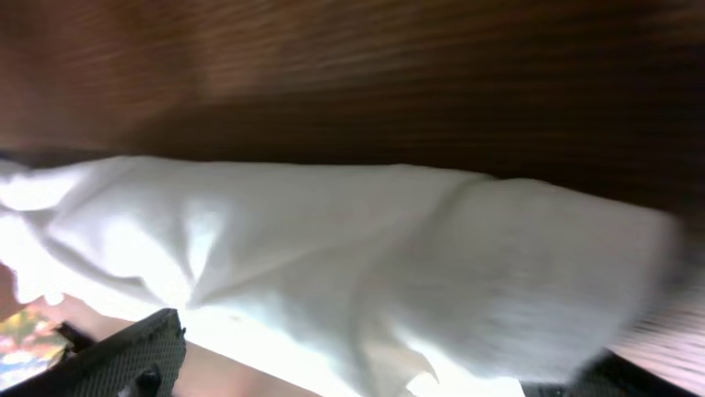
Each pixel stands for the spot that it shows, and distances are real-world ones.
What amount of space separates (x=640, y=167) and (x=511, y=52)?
0.104 ft

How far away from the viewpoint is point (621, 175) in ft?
0.221

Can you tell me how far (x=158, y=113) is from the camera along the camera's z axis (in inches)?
5.49

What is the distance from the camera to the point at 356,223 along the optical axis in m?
0.091

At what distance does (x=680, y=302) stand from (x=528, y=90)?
0.178 ft

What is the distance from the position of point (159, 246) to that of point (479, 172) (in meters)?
0.109

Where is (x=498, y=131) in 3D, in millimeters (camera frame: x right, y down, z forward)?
(32, -14, 75)

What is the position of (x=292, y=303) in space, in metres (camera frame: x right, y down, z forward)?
(-0.015, 0.028, 0.093)

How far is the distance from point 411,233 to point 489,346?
28mm

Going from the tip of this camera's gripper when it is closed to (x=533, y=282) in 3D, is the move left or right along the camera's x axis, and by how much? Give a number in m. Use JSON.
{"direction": "right", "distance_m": 0.036}

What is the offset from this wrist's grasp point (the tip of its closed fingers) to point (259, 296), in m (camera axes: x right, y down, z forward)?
(-0.025, -0.008, 0.004)

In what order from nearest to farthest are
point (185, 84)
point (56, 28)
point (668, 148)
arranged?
point (668, 148), point (185, 84), point (56, 28)

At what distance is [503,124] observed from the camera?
0.074 metres

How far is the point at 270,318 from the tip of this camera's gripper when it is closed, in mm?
21

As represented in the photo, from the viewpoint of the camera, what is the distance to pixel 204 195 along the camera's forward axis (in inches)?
4.67

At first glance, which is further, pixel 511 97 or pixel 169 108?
pixel 169 108

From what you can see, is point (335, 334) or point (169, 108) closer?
point (335, 334)

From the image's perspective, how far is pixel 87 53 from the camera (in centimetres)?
14.6

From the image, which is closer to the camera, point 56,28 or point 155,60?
point 155,60

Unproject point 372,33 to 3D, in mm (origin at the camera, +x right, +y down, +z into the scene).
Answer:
(5, -36, 79)

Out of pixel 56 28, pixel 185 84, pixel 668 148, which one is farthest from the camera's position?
pixel 56 28

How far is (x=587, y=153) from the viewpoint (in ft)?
0.225

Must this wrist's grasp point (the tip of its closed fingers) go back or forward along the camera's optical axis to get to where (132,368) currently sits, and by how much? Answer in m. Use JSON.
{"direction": "back", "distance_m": 0.022}

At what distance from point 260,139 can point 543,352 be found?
95 mm

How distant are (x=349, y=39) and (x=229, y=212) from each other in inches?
2.46

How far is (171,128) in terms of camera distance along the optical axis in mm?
140

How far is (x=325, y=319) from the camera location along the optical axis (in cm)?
8.9
